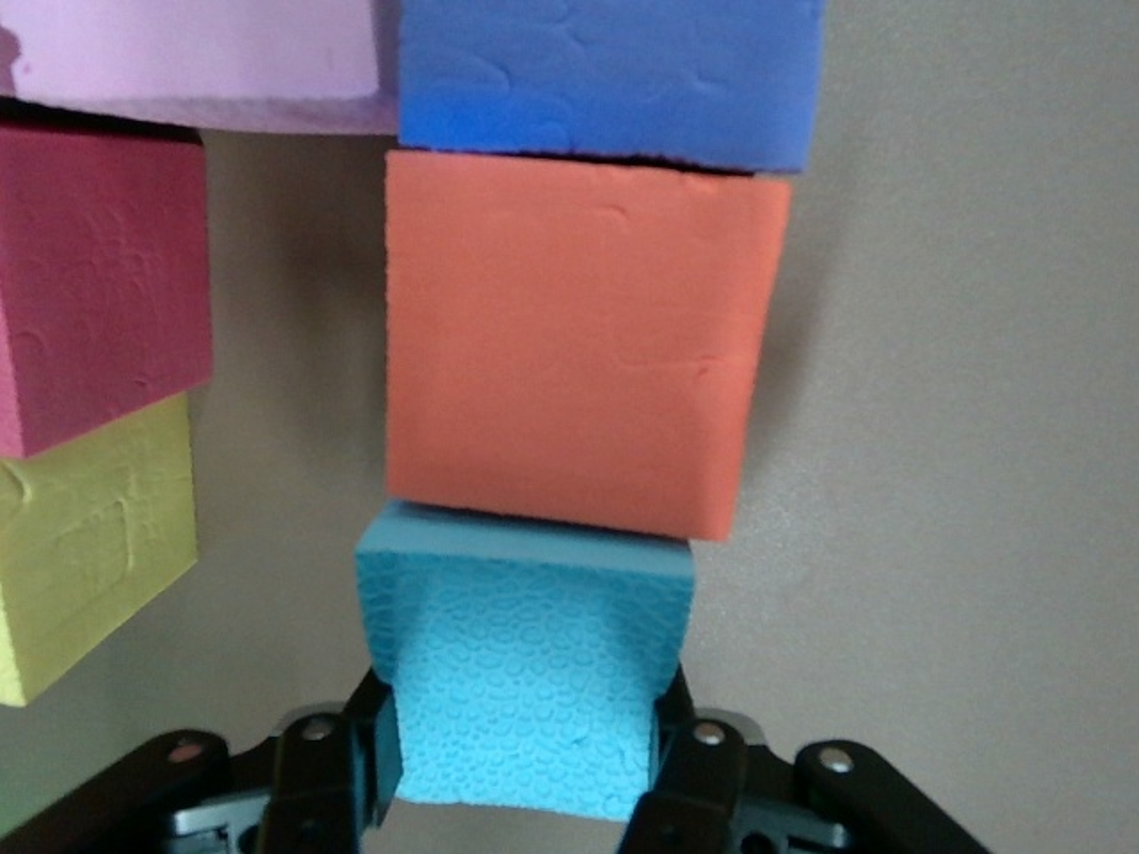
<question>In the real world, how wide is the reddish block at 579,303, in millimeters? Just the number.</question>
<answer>59</answer>
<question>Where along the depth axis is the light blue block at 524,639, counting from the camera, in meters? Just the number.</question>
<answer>0.126</answer>
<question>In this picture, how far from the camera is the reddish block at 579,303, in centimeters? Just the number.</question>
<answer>10.6</answer>
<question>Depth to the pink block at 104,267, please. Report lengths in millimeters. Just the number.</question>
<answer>142</answer>
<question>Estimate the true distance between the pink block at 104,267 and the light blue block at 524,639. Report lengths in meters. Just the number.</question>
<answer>0.115</answer>
